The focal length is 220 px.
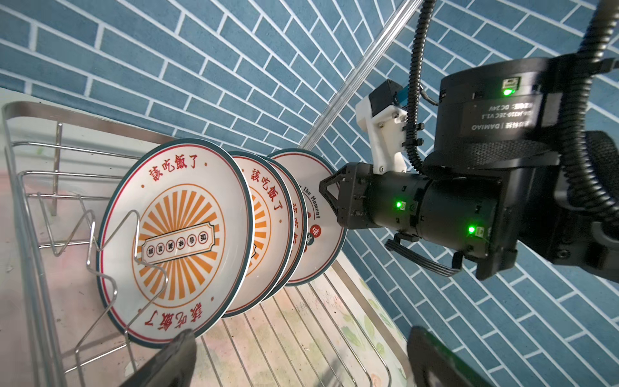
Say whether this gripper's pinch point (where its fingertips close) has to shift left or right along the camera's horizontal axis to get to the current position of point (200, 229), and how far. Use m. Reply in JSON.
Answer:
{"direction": "left", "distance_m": 0.097}

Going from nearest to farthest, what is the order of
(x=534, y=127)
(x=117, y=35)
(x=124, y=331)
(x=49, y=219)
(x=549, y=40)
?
(x=534, y=127)
(x=124, y=331)
(x=49, y=219)
(x=117, y=35)
(x=549, y=40)

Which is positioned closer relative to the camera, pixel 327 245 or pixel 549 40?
pixel 327 245

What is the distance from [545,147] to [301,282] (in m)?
0.275

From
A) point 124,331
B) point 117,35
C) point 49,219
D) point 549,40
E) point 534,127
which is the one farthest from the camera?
point 549,40

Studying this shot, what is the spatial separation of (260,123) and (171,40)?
0.278m

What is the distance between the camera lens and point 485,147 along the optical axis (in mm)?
139

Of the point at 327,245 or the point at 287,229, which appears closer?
the point at 287,229

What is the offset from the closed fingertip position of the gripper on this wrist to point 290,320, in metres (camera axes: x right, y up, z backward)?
(-0.016, -0.116, -0.264)

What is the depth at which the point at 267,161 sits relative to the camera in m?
0.256

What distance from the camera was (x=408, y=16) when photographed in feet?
2.065

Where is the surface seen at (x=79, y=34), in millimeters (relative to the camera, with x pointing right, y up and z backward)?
(-334, 252, -329)

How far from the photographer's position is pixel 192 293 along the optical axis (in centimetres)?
19.9

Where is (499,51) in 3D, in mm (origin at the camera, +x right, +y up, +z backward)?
(475, 359, -522)

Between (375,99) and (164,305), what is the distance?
11.36 inches

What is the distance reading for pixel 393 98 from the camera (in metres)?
0.223

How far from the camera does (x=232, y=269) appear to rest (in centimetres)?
18.4

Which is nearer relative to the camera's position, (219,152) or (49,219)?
(219,152)

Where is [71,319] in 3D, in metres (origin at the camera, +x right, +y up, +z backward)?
(-0.213, -0.092, -0.200)

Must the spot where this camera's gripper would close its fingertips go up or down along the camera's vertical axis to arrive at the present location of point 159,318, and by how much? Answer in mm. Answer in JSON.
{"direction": "down", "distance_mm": 41}

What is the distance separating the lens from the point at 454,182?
171 millimetres

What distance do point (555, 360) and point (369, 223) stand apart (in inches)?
23.22

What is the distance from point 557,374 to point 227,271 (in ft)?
2.381

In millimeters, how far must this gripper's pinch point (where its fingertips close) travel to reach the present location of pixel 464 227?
141

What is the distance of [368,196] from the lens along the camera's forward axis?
0.764ft

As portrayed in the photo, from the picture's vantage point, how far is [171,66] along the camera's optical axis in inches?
16.55

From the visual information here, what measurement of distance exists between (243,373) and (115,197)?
0.239 m
